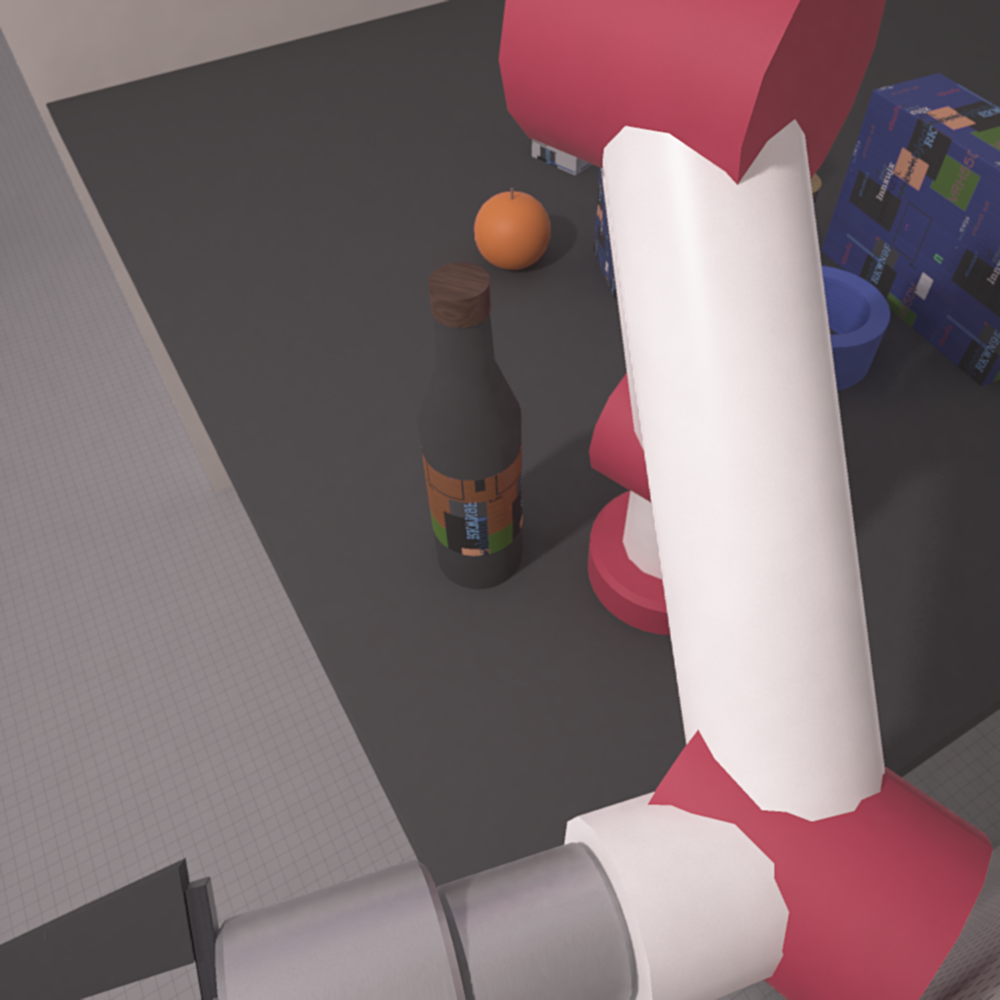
Between the surface at (515,253) and the surface at (638,450), the object deeper in the scene is the surface at (515,253).
Between the surface at (627,897) and the bottle at (470,437), the object deeper in the scene is the bottle at (470,437).
Between the surface at (743,401) and the surface at (161,729), the object deeper in the scene is the surface at (161,729).
Between the surface at (933,996) and the surface at (897,135), the object deeper in the scene is the surface at (897,135).
The vector from the surface at (627,897) to the bottle at (470,437) has a length of 270 mm.
The segment joining the surface at (161,729) and the surface at (743,401) has a length of 1292 mm.
